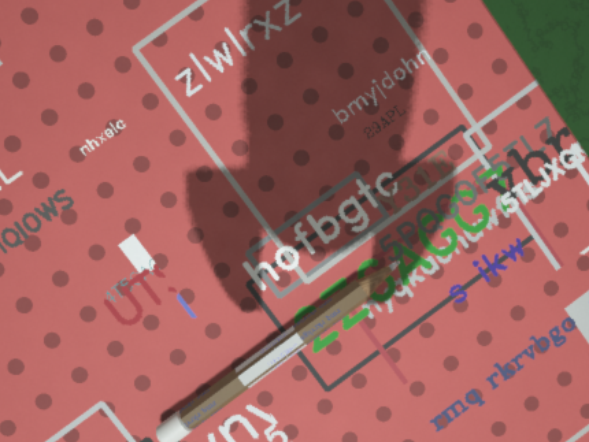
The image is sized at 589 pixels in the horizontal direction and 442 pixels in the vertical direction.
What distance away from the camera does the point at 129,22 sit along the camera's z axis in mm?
229

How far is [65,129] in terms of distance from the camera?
0.23 metres

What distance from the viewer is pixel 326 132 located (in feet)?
0.76

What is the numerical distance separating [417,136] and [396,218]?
3.9 cm

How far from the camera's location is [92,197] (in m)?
0.23

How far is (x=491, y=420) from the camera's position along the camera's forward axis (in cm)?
23.3

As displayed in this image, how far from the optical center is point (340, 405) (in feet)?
0.76

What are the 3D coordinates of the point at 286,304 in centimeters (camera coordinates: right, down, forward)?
(-0.3, 3.9, 23.1)

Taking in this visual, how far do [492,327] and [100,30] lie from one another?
223 mm

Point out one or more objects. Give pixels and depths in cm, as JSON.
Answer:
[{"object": "pencil", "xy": [270, 357], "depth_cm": 22.1}]

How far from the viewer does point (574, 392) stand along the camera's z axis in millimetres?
234

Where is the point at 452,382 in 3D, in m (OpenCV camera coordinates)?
(0.075, 0.076, 0.233)

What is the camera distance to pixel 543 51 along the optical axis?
3.297ft

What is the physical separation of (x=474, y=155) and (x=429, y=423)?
12.8cm
